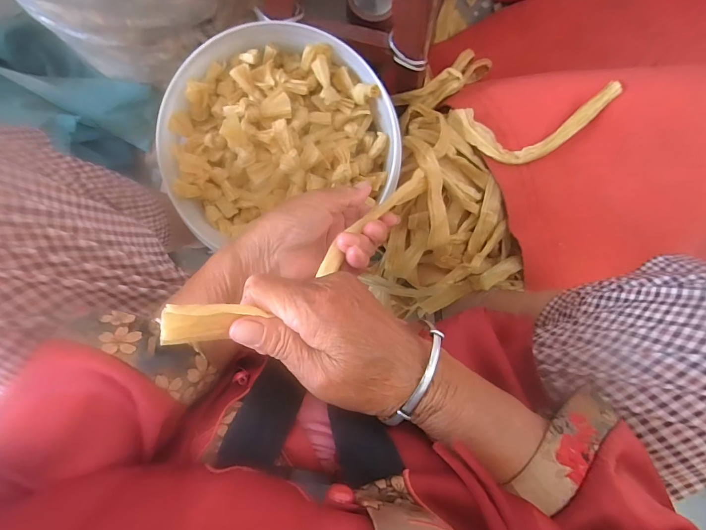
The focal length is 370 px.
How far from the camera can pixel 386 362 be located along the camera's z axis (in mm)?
198

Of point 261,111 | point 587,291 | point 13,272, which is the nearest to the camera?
point 13,272

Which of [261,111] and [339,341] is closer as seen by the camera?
[339,341]

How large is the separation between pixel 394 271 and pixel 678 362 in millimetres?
303

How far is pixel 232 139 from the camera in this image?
39.0cm

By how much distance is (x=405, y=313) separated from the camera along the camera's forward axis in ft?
2.181

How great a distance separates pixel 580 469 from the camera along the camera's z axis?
209 millimetres

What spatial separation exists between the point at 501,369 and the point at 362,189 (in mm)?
196

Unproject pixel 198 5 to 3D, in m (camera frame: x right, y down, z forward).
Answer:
(-0.168, -0.281, 0.404)

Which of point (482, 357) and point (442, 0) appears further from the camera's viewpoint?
point (442, 0)

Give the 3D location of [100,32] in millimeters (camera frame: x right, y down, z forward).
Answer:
(-290, -267, 429)

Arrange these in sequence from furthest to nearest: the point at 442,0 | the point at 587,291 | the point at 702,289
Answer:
the point at 442,0 → the point at 587,291 → the point at 702,289

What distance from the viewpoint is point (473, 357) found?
33.9 centimetres

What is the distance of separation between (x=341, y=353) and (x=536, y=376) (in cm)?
20.8

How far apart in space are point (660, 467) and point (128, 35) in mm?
653

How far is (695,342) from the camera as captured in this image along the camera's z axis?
258 millimetres

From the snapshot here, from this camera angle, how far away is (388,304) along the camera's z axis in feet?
2.157

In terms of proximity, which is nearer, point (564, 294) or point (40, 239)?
point (40, 239)

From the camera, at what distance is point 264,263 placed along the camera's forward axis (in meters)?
0.264

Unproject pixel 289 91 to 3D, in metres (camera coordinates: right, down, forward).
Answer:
(-0.071, -0.195, 0.419)

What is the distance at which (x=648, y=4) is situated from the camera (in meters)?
0.641

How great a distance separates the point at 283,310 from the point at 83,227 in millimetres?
185

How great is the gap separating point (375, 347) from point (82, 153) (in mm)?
631
